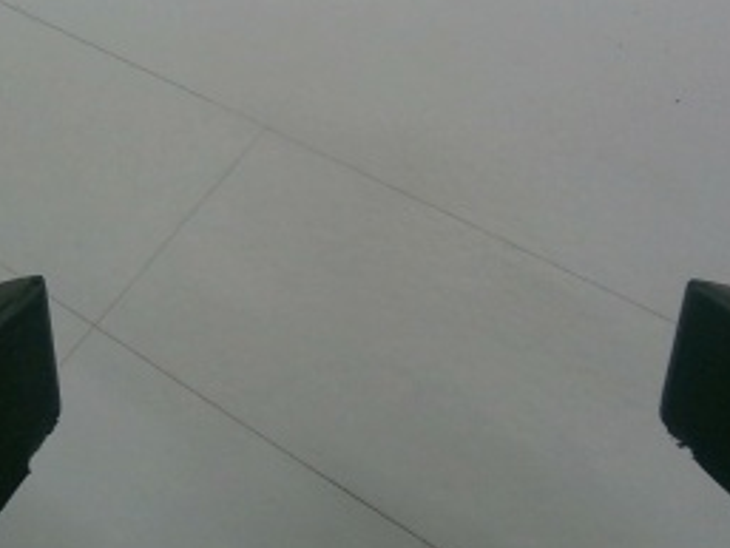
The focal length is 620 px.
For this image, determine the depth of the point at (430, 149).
About 22.1 cm
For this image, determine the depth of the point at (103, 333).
About 18.0 cm
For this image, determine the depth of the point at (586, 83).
About 24.0 cm
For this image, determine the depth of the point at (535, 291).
About 19.7 cm
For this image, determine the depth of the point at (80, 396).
About 17.0 cm
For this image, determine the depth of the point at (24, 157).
About 20.9 cm
